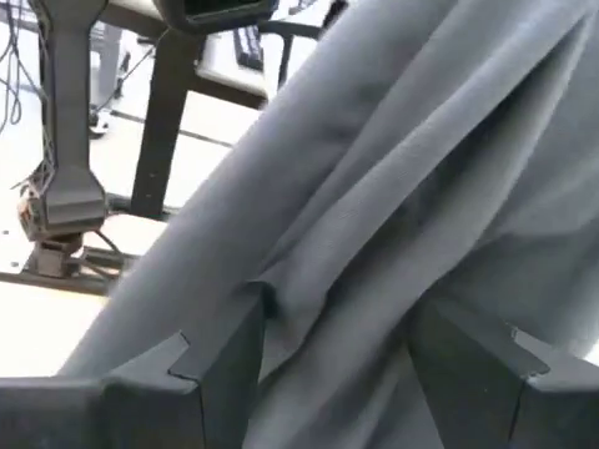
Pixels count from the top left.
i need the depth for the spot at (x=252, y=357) 8.6 cm
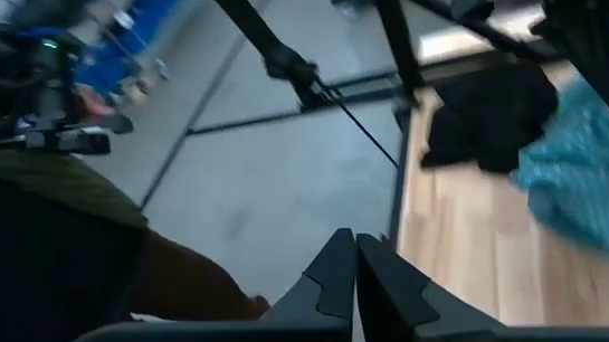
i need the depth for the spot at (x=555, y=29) 22.9 cm
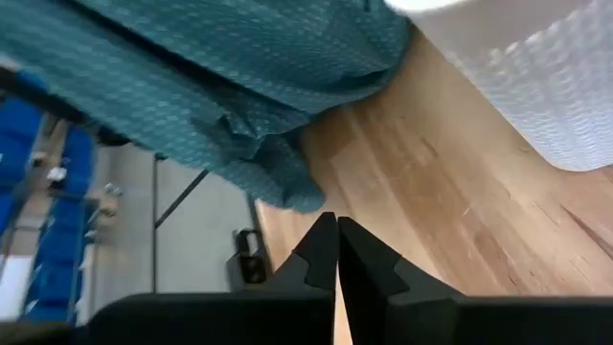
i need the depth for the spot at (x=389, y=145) 32.5 cm
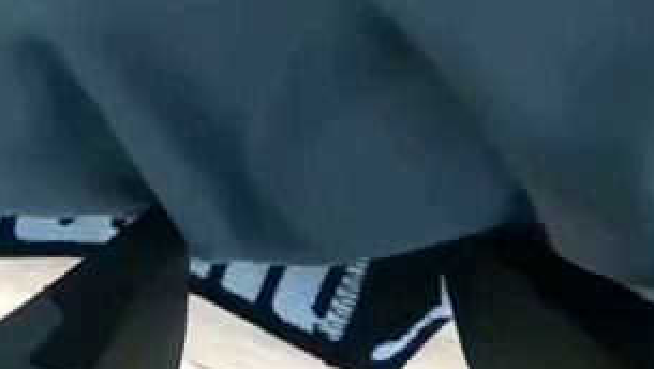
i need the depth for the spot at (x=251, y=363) 12.3 cm
